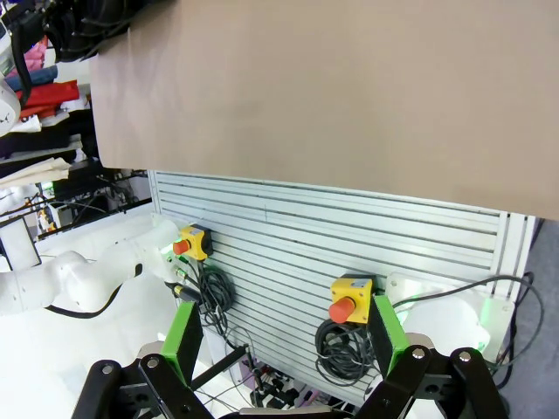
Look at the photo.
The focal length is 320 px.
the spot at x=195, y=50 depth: 50.5 cm
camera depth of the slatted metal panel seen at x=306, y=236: 66.0 cm
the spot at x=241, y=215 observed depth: 76.9 cm
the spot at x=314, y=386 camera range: 79.2 cm
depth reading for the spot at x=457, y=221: 44.9 cm
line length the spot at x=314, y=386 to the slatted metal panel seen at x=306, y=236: 45.3 cm
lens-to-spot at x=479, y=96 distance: 26.9 cm
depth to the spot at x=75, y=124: 164.4 cm
